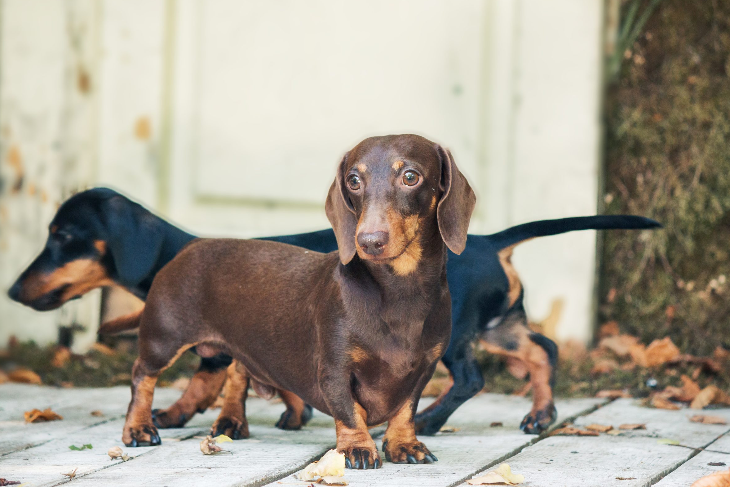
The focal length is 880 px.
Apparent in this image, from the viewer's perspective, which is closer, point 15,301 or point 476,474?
point 476,474

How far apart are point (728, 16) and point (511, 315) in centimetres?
231

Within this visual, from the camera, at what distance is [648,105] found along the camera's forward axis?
4709mm

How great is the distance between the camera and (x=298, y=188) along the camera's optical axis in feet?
15.5

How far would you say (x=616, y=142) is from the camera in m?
4.79

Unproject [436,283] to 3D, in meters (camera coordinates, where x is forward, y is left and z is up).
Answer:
(2.53, -0.21, -0.12)

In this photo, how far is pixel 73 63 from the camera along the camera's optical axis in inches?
182

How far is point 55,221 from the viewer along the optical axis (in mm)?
3523

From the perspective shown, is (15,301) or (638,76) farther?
(638,76)

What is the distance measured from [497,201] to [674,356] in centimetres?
120

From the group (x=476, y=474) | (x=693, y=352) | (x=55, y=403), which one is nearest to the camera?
(x=476, y=474)

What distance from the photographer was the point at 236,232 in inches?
182

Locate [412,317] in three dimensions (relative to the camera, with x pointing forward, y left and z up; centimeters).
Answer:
(249, -13, -21)

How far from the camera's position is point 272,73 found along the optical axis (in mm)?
4690

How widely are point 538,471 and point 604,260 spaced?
2.60 metres

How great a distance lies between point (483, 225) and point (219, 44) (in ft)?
5.62

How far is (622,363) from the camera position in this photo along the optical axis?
440cm

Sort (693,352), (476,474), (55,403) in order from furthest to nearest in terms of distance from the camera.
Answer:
(693,352) → (55,403) → (476,474)

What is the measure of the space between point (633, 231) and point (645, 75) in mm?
848

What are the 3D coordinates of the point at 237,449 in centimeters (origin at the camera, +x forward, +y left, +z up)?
(271, 39, -63)

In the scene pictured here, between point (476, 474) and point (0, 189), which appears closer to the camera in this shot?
point (476, 474)

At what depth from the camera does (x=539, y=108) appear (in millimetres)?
4673

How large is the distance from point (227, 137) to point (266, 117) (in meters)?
0.24
